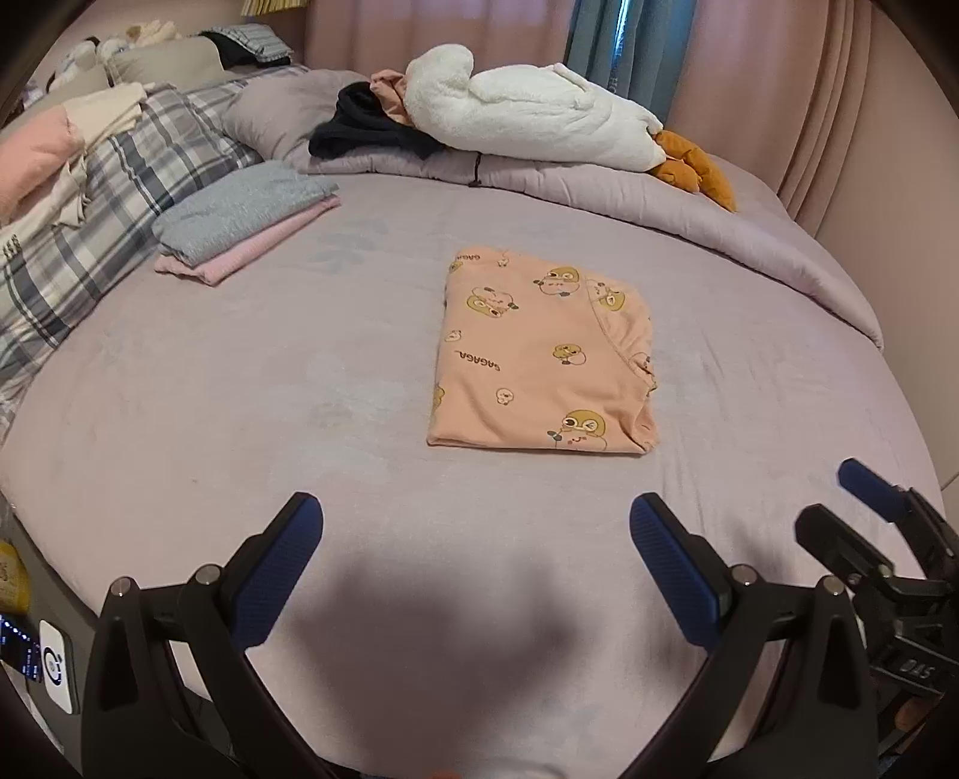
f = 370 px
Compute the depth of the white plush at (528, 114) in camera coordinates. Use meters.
0.446 meters
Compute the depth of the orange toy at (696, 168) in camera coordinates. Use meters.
0.616 meters
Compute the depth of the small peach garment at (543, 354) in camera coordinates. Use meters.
0.281 meters
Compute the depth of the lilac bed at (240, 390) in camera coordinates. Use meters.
0.252 meters
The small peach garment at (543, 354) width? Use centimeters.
16.3 centimeters
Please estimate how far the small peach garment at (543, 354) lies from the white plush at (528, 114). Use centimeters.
43.1 centimeters
